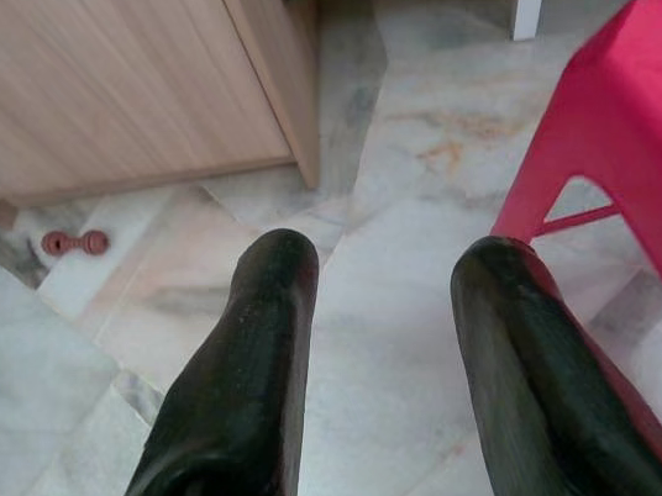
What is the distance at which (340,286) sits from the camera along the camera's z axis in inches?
28.58

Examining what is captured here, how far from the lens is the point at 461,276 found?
0.322 feet

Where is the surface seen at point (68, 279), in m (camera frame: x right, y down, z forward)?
(-0.431, 0.052, 0.840)

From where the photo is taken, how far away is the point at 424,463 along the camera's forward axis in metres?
0.598

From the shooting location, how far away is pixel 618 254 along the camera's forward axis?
0.655 m

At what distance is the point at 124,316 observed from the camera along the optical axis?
30.86 inches

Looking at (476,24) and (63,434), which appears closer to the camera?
(63,434)

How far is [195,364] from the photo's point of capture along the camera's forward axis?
0.214 feet

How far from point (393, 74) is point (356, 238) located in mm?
336

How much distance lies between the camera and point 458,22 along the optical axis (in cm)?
92.1

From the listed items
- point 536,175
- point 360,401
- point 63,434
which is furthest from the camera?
point 63,434

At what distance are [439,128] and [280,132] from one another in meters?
0.282

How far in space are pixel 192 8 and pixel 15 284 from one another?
606 mm

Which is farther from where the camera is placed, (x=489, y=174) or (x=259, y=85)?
(x=489, y=174)

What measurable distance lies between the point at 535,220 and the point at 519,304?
344 millimetres

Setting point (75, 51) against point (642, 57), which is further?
point (75, 51)

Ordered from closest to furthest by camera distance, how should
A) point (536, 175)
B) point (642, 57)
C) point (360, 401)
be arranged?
point (642, 57) → point (536, 175) → point (360, 401)

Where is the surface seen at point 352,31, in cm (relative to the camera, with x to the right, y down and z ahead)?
(4.2, -42.1, 96.8)

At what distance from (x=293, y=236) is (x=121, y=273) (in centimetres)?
79.4

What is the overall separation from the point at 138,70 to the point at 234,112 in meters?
0.121

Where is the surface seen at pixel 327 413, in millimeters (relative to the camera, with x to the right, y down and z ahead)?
(-4, 214, 648)

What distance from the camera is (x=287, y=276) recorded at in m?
0.083

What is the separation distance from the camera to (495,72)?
850 mm
